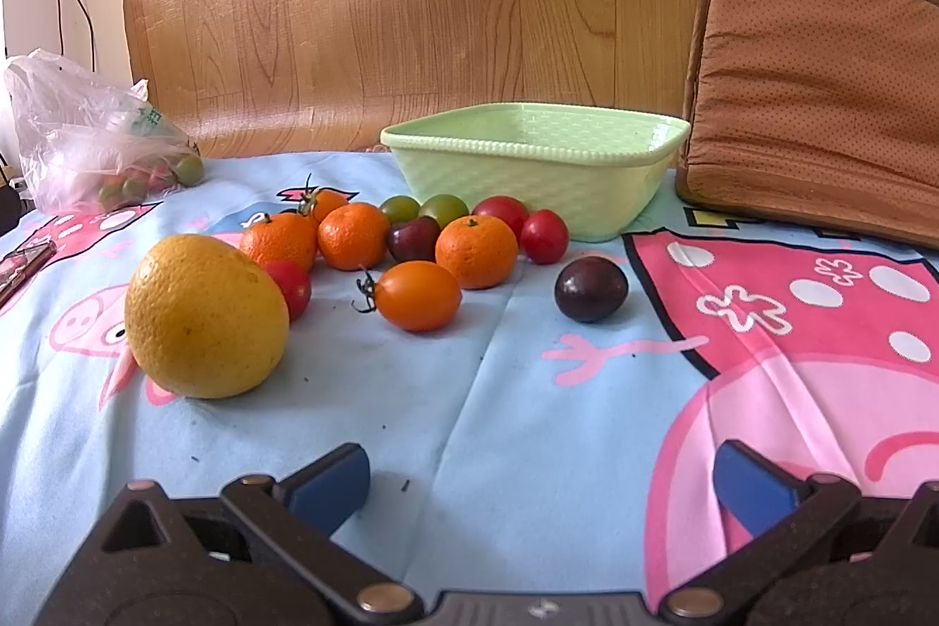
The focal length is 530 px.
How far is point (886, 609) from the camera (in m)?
0.046
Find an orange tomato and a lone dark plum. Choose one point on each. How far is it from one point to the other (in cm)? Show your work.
Orange tomato: pixel (417, 295), depth ≈ 20.4 cm
Lone dark plum: pixel (592, 288), depth ≈ 21.2 cm
Offset in the image plane ≈ 7.0 cm
Depth offset = 21.2 − 20.4 = 0.8 cm
Distance = √(offset in the image plane² + depth offset²) = √(7.0² + 0.8²) = 7.0 cm
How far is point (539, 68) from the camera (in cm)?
47.2
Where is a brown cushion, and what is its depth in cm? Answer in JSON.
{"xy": [855, 105], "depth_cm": 39.6}
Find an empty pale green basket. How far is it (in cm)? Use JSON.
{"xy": [539, 172], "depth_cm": 26.6}
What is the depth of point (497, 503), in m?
0.144
